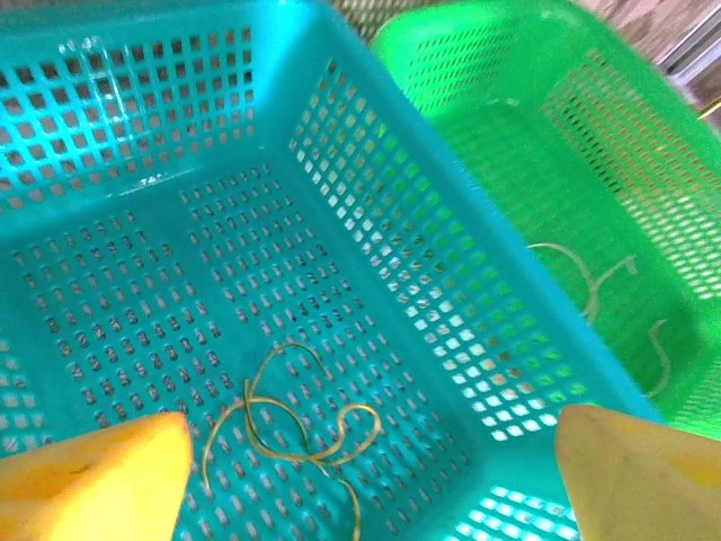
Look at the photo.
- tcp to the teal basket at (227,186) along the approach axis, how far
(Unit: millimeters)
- 234 millimeters
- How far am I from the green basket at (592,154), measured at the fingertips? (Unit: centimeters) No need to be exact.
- 42 centimeters
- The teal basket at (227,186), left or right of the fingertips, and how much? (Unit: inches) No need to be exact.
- left by 4 inches
